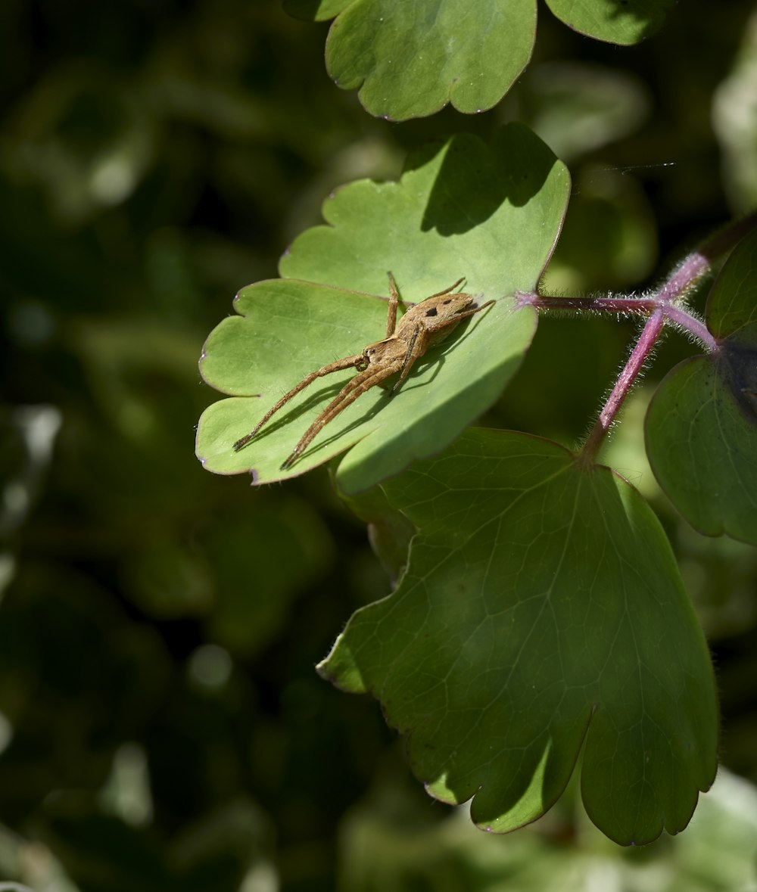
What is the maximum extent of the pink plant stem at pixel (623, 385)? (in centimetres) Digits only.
1.6
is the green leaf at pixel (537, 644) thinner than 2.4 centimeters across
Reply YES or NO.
NO
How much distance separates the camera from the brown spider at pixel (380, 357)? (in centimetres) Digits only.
12.9
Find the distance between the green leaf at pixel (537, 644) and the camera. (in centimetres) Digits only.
12.8
